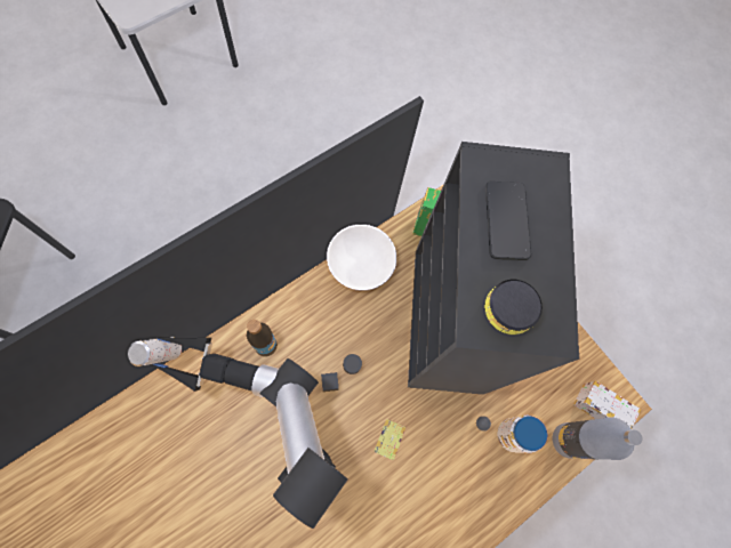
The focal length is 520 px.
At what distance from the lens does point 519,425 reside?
1228mm

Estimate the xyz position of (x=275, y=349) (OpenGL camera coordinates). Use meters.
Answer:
(-0.235, -0.199, -1.373)

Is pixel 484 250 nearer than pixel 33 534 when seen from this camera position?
Yes

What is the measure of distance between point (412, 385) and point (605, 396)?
0.490 metres

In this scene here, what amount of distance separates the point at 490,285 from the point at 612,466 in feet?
5.045

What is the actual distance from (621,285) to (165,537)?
6.438ft

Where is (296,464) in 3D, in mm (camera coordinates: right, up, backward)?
(-116, -320, -879)

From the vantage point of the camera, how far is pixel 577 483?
1982 mm

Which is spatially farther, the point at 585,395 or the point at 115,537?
the point at 585,395

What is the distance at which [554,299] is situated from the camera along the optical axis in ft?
2.857

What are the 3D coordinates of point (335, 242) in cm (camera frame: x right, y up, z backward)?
(-8.3, 8.6, -143.0)

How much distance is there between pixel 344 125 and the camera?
2425 millimetres

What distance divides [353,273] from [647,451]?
1.446m

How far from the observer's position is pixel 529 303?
2.720 feet

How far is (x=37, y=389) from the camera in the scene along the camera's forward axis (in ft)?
4.920

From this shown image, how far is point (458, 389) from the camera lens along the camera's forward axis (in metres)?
1.325

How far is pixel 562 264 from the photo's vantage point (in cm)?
89.2

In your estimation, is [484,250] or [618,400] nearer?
[484,250]

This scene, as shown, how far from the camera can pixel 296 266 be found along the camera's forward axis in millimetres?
2008

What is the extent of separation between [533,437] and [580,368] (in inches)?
11.75

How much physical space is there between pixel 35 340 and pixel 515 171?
117.5cm
